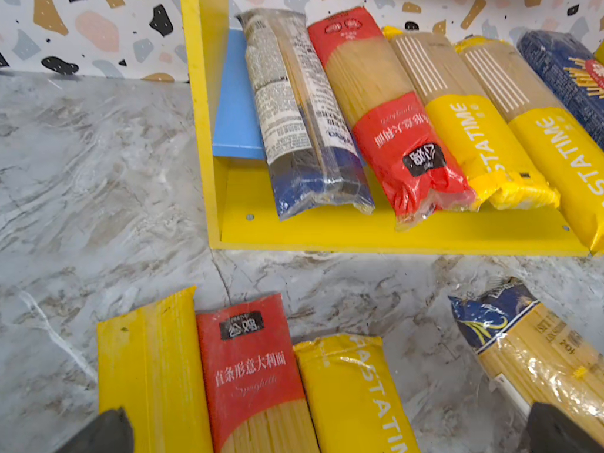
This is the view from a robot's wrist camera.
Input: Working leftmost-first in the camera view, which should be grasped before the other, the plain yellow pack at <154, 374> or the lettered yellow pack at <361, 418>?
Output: the plain yellow pack
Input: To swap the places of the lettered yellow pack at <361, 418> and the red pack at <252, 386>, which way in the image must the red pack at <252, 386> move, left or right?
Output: right
